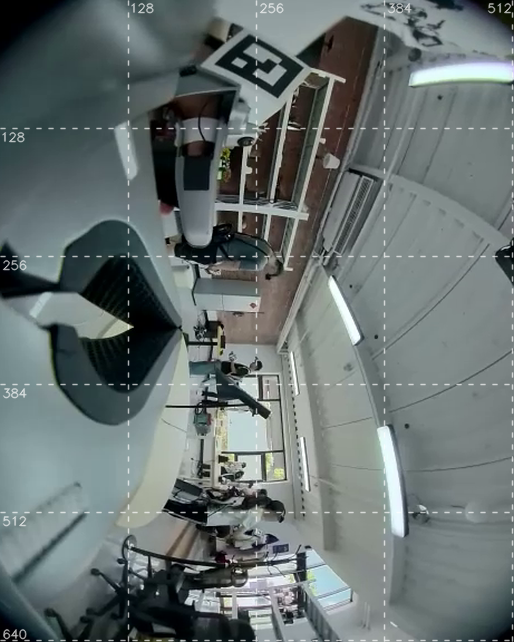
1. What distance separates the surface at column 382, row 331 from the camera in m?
1.62 metres
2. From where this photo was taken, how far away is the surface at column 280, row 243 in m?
2.90 metres
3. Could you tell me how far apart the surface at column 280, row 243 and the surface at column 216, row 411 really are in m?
4.45 metres
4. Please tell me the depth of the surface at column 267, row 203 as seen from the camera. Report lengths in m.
2.04 metres
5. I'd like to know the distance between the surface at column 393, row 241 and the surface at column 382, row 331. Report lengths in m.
1.02 metres
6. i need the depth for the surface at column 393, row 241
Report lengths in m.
1.46 metres
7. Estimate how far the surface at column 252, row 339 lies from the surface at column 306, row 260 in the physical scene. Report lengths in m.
2.88 metres
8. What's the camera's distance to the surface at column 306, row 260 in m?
3.19 metres
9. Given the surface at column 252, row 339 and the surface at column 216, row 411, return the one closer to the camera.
the surface at column 216, row 411
